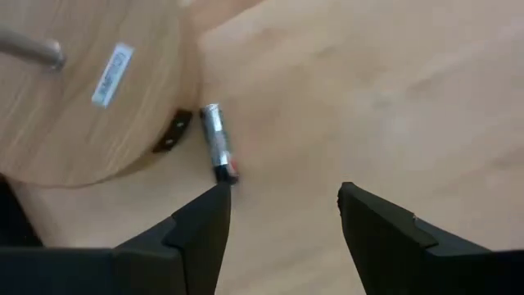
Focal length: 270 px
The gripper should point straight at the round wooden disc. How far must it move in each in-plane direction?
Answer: left by 11.6 centimeters / up by 1.0 centimeters
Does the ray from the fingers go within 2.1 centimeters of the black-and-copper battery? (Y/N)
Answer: N
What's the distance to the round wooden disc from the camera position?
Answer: about 14.7 centimeters
